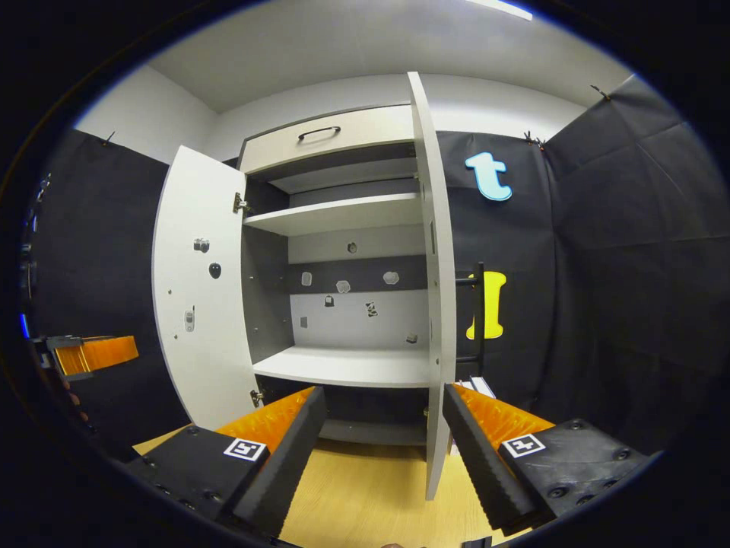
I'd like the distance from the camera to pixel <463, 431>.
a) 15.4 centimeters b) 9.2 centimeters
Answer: b
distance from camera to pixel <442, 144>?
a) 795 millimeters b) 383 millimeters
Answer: a
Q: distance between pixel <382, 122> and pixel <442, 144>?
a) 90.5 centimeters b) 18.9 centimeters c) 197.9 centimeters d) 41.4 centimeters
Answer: d
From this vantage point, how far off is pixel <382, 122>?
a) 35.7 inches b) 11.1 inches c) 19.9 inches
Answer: c
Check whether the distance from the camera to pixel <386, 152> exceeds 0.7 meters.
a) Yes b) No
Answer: b
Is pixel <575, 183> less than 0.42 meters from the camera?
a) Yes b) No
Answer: b
